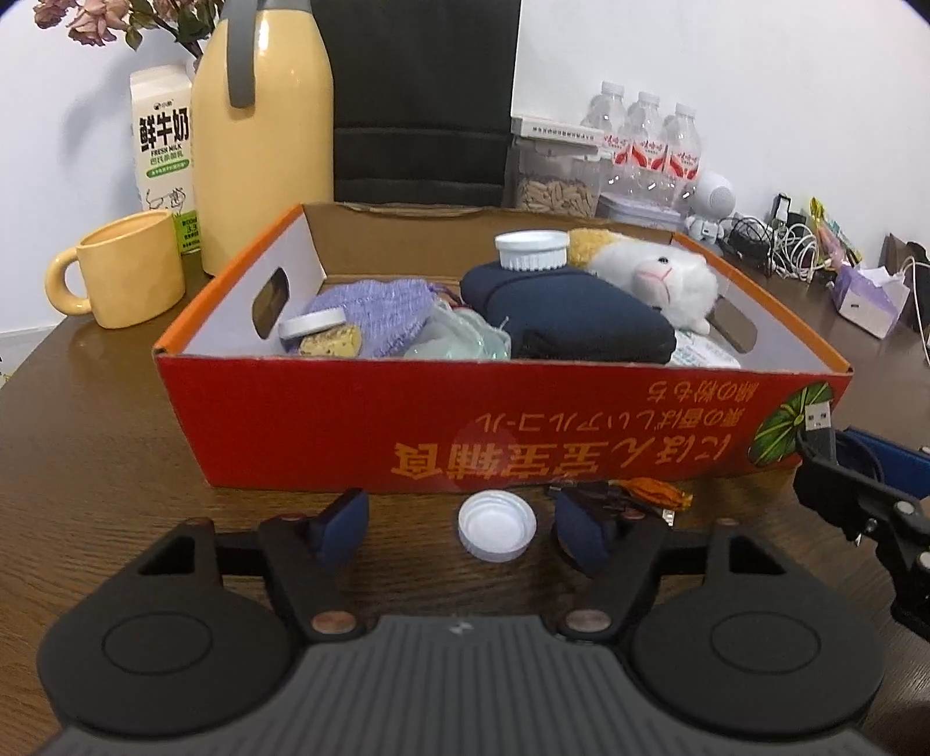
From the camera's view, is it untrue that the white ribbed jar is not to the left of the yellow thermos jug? no
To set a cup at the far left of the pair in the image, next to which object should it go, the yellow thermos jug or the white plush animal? the yellow thermos jug
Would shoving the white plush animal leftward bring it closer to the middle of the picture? yes
